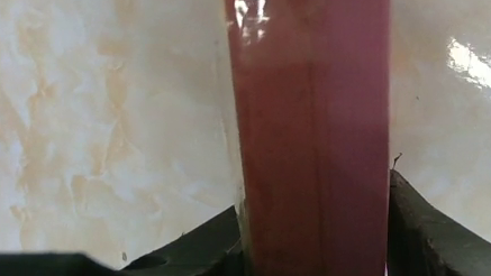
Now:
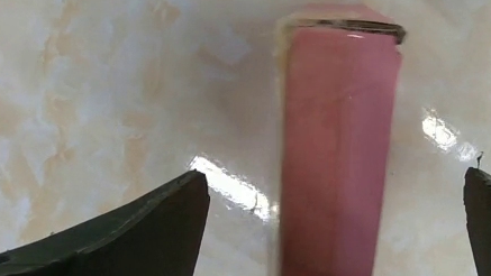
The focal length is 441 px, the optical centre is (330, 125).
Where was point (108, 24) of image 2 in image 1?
out of view
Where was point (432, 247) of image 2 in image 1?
[475, 193]
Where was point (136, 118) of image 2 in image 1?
[112, 44]
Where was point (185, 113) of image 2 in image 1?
[164, 35]
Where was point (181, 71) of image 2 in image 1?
out of view
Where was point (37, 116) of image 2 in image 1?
[12, 48]
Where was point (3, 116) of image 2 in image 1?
out of view
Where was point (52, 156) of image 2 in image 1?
[33, 94]
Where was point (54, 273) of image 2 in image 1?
on the gripper
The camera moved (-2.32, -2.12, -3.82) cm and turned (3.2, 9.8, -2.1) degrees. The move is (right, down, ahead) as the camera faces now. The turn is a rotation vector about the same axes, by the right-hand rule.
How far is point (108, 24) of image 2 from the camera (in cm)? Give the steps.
Match in image 1: out of view, so can't triangulate
Estimated depth ~ 17.0 cm
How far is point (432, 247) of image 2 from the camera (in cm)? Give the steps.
Match in image 1: (475, 193)
Lens distortion: small
With the camera's turn undone = (475, 193) rotated by (-3.2, -9.8, 2.1) degrees = (393, 219)
Parallax in x = 393 - 432 = -39 px
Pixels from centre = 393 - 330 = 63 px
Depth = (focal length * move right - pixels from centre * move ahead) / parallax = (441 * (-2.32) - 63 * (-3.82)) / (-39) = (-1023.12 - (-240.66)) / (-39) = -782.46 / (-39) = 20.1 cm
